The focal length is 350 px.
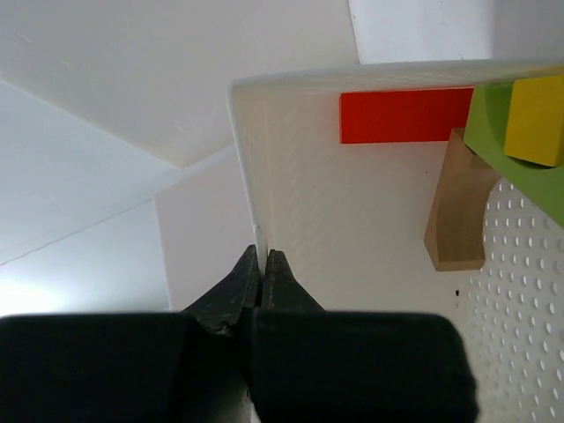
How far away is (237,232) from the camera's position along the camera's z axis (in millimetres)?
725

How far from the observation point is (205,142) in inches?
29.37

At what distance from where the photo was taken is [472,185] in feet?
0.612

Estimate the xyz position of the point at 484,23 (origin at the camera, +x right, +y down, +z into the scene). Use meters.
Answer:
(0.092, -0.087, 0.155)

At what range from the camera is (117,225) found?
2.864 ft

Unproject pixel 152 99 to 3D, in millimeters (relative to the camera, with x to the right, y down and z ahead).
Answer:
(-222, -197, 587)

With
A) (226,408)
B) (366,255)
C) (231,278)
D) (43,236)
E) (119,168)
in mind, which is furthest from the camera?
(43,236)

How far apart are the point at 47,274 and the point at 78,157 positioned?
500 millimetres

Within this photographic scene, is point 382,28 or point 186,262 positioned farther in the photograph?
point 186,262

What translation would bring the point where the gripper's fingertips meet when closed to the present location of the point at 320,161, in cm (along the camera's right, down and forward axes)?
(2.8, -4.6, 4.5)

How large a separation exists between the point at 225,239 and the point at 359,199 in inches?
21.95

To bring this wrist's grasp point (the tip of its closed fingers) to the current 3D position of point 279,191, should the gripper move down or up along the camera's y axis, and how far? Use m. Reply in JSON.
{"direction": "up", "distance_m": 0.030}

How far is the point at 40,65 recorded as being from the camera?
1.531ft

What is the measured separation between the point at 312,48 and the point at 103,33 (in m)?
0.333

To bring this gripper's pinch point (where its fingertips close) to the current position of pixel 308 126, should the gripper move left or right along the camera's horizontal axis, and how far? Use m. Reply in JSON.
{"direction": "right", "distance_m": 0.021}

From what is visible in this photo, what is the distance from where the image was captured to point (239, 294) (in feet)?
0.292

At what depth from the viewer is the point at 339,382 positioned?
30 millimetres

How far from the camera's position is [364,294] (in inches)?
8.69

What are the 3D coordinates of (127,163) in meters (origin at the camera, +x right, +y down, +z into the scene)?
(-0.321, -0.106, 0.715)

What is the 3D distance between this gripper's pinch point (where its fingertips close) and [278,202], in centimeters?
5.9

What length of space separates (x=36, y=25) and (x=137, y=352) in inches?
21.37

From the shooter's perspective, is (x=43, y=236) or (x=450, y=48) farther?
(x=43, y=236)

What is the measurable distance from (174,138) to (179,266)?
10.69 inches

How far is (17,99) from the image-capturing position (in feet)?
1.626

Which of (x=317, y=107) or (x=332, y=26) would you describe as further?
(x=332, y=26)

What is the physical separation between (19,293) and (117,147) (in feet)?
2.213

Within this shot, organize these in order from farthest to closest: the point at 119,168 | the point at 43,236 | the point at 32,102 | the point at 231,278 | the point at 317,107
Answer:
the point at 43,236 > the point at 119,168 > the point at 32,102 > the point at 317,107 > the point at 231,278
